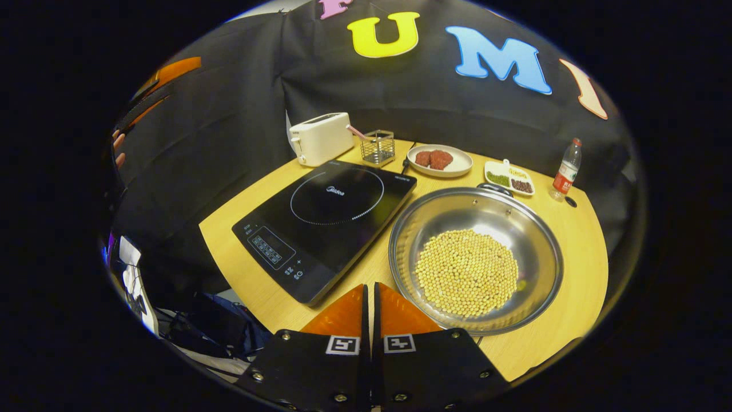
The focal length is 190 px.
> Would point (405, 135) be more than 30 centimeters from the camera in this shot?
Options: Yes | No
Yes
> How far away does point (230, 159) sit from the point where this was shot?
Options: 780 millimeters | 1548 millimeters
780 millimeters
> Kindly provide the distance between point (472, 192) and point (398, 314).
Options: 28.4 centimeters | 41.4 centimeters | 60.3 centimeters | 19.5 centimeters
28.4 centimeters
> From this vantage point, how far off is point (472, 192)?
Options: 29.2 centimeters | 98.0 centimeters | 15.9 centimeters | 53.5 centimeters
29.2 centimeters
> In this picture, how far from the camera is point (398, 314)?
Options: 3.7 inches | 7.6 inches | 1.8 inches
3.7 inches
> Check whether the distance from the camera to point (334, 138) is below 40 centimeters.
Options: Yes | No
No
